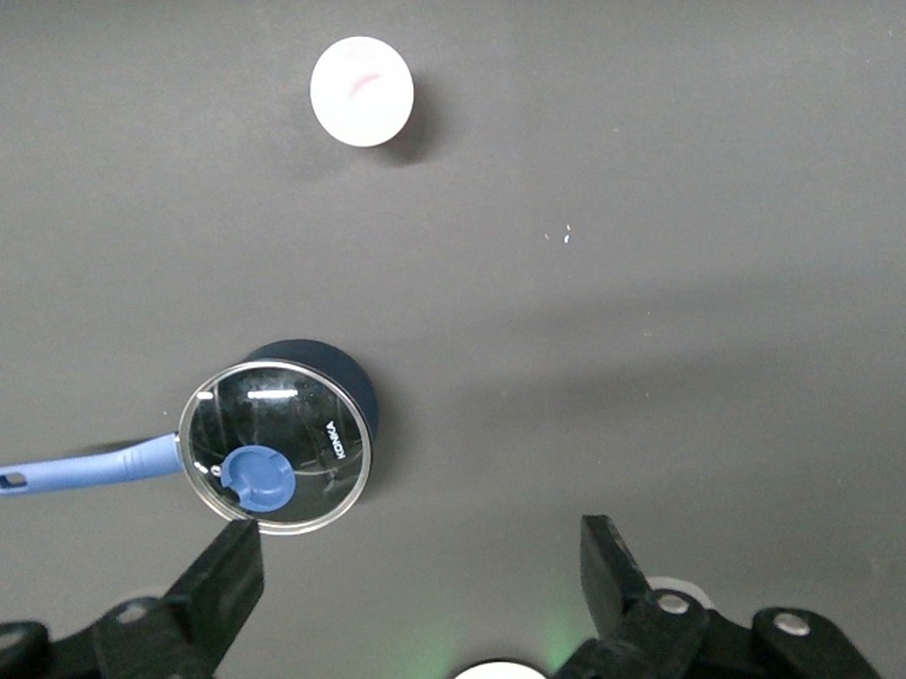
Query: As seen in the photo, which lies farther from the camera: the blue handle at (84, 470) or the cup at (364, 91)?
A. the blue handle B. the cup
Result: A
